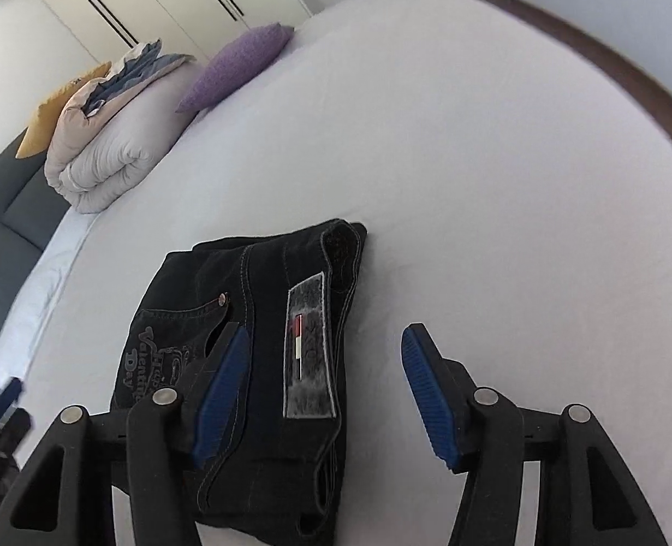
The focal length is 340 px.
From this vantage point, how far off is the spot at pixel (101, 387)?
I'd say 445mm.
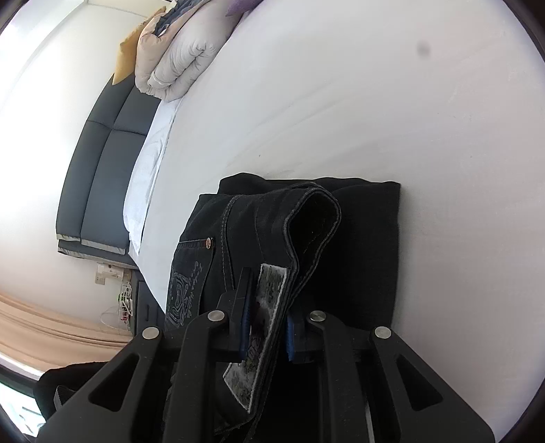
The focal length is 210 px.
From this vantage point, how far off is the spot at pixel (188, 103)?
I'd say 882mm.
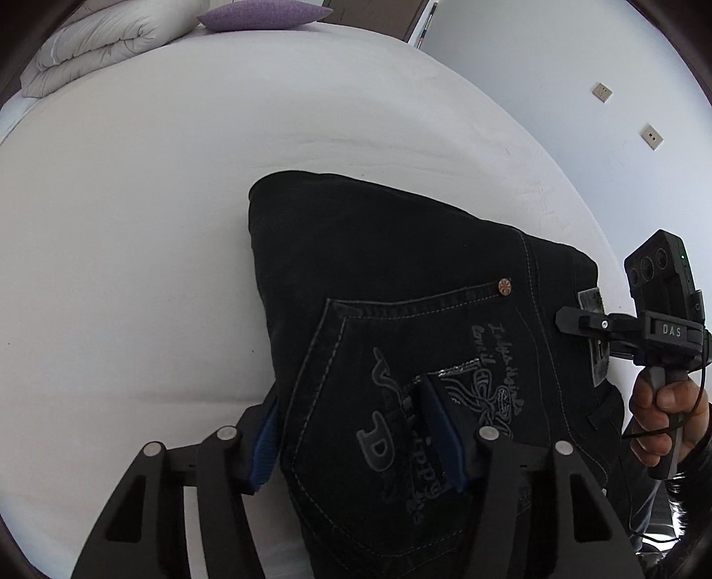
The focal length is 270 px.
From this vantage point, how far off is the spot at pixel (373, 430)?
I'd say 99mm.
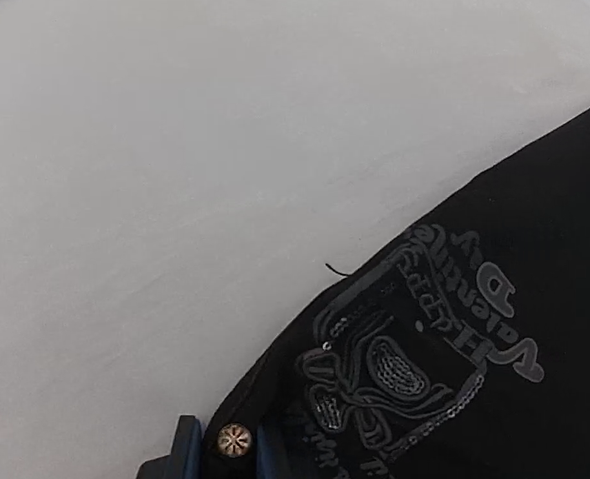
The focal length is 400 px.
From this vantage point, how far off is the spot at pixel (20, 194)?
I'd say 189mm.
